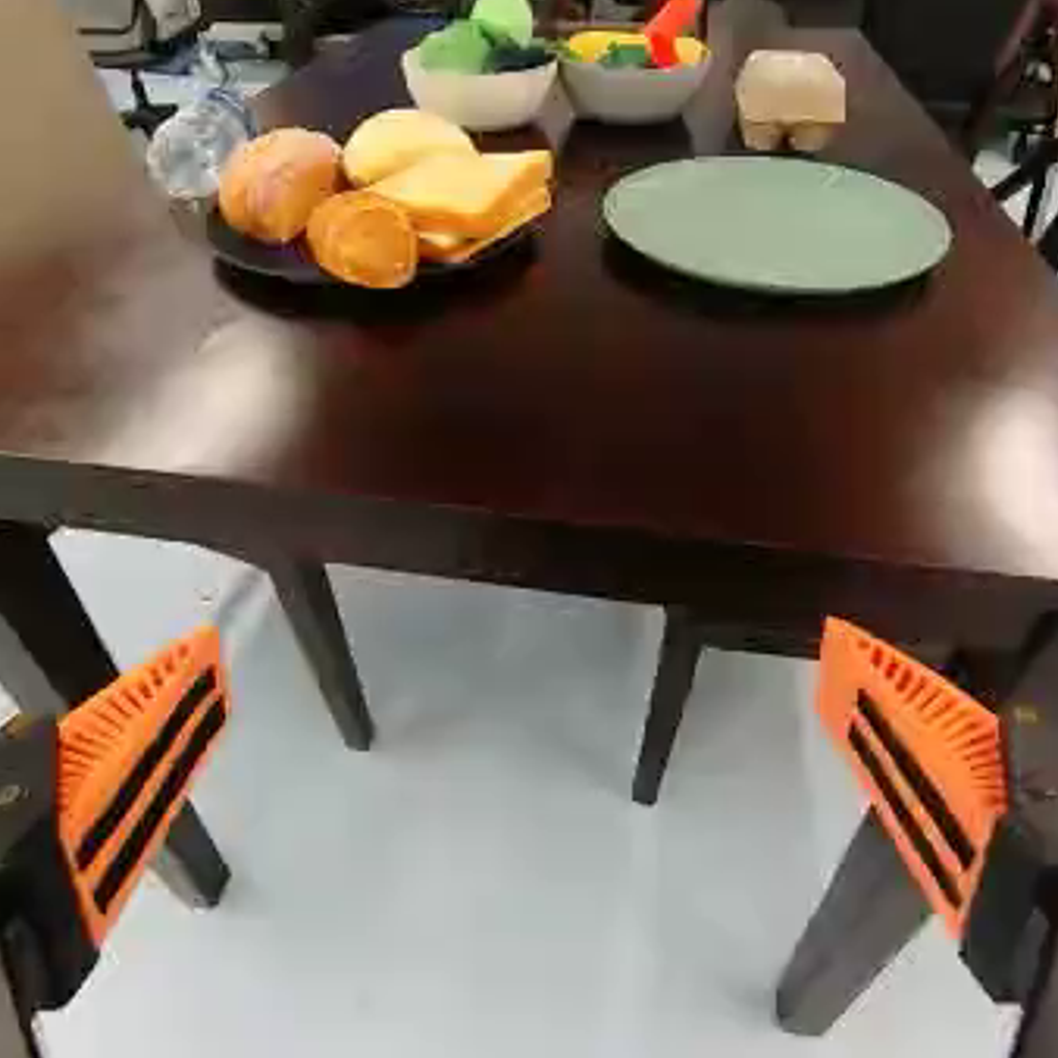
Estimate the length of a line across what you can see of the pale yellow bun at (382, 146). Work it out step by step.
Real span ~ 9.8 cm
Opposite edges: (343, 159), (454, 125)
Span in pixels = sqrt((454 - 343)**2 + (159 - 125)**2) = 116 px
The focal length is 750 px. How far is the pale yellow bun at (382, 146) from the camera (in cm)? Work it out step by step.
Distance = focal length * real span / span in pixels = 750 * 9.8 / 116 = 63.4 cm
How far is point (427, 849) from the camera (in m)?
0.876
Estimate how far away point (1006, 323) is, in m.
0.468
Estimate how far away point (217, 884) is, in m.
0.836
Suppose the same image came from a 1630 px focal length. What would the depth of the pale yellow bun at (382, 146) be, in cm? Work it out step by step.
Distance = focal length * real span / span in pixels = 1630 * 9.8 / 116 = 137.7 cm
